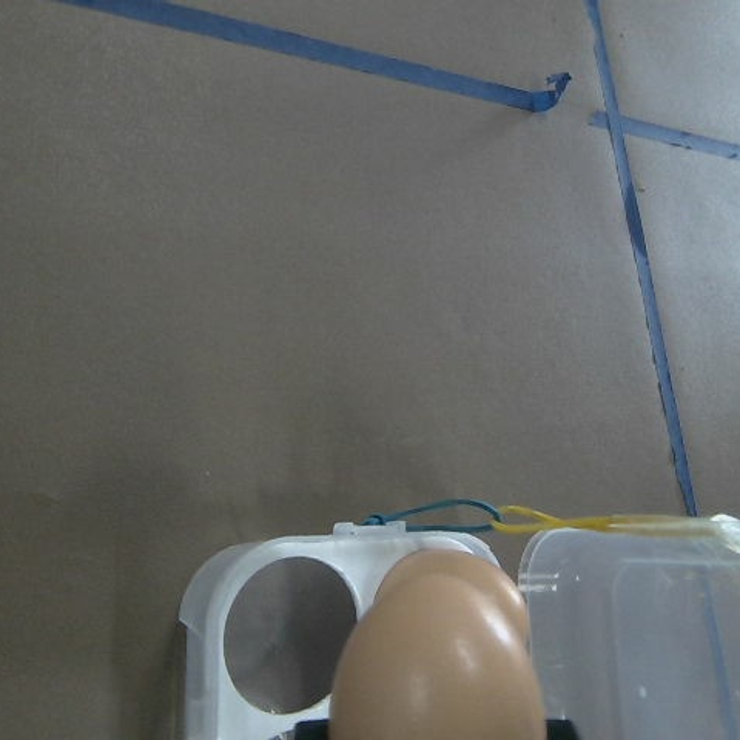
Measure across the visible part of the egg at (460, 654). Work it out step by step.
True span ≈ 4.1 cm
Edges: (343, 654), (528, 654)
Apparent span = 528 - 343 = 185 px
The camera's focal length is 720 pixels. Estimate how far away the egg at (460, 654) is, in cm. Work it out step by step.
Distance from the camera = focal length × true span / apparent span = 720 × 4.1 / 185 = 16.0 cm
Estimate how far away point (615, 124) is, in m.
0.39
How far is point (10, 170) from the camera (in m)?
0.22
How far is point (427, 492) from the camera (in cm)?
27.7
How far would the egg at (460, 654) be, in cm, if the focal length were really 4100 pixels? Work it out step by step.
Distance from the camera = focal length × true span / apparent span = 4100 × 4.1 / 185 = 90.9 cm
